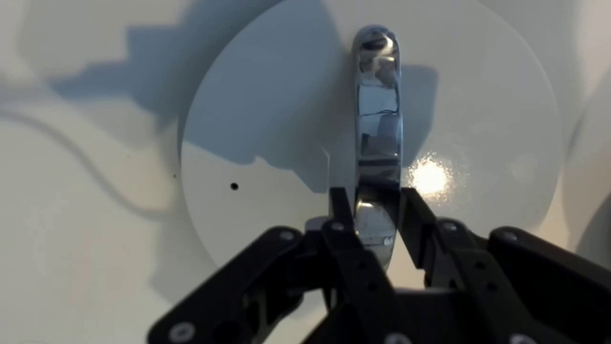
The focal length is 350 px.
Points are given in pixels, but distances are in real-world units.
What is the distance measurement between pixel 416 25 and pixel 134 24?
5.48 inches

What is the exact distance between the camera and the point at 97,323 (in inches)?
9.76

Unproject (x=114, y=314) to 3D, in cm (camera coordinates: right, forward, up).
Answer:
(-13.5, 24.5, -9.9)

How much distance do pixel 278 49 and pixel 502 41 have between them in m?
0.11

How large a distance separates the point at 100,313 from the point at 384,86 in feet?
0.79

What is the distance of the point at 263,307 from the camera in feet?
0.34

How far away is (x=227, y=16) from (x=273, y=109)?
0.166 feet

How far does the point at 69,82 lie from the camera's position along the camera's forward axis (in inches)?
7.38

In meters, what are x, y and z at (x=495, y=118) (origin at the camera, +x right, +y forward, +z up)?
(0.097, 0.182, 0.028)

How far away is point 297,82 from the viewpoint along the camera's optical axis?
17.5 cm

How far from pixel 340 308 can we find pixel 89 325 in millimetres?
239

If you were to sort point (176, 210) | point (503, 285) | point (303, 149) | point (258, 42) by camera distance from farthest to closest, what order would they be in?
point (176, 210)
point (303, 149)
point (258, 42)
point (503, 285)

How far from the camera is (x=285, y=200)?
0.659ft

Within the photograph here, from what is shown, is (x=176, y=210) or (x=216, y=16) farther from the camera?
(x=176, y=210)

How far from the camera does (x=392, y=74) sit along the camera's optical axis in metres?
0.16

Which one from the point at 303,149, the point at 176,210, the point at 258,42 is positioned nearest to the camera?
the point at 258,42

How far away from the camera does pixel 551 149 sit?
18.8 centimetres

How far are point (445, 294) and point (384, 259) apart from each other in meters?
0.08

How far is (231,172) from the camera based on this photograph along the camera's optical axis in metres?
0.19

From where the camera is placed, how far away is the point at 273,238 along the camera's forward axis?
0.12 m

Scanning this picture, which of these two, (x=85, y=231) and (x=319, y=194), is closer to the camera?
(x=319, y=194)

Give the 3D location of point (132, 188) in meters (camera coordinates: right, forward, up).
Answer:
(-0.105, 0.210, -0.009)

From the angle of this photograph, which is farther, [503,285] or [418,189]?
[418,189]
